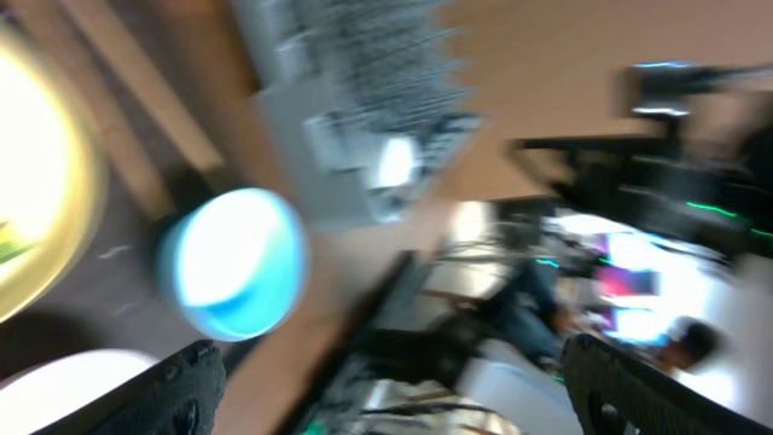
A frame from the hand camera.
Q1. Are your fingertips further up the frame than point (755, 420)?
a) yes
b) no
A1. a

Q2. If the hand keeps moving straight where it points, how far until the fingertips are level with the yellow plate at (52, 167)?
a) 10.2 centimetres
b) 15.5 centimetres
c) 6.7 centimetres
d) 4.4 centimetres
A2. b

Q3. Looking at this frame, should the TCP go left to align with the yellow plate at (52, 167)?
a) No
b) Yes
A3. b

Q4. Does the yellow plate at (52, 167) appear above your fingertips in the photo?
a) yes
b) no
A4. a

